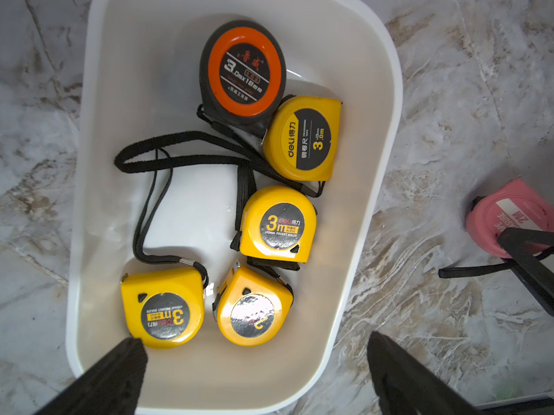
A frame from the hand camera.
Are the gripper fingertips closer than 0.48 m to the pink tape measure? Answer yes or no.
Yes.
